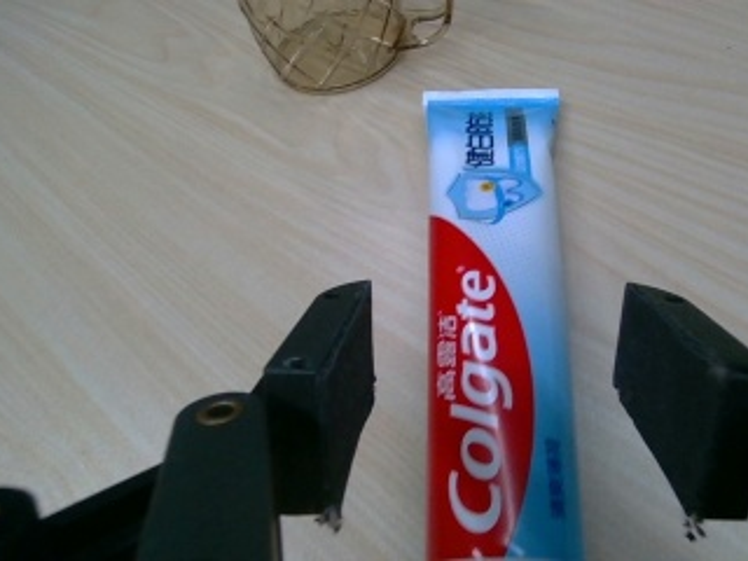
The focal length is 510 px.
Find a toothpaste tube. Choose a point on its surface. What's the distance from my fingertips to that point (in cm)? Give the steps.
Where the fingertips would meet: pixel (485, 309), depth ≈ 11.2 cm
Toothpaste tube: pixel (503, 459), depth ≈ 12.0 cm
Ahead = object depth - fingertip depth = 12.0 - 11.2 = 0.8 cm
Right of the fingertips ≈ 0.5 cm
Down from the fingertips ≈ 3.6 cm
Distance = √(ahead² + right² + down²) = √(0.8² + 0.5² + 3.6²) = 3.7 cm
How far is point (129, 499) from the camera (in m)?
0.063
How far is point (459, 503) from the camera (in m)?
0.117
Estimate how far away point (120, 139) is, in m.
0.244
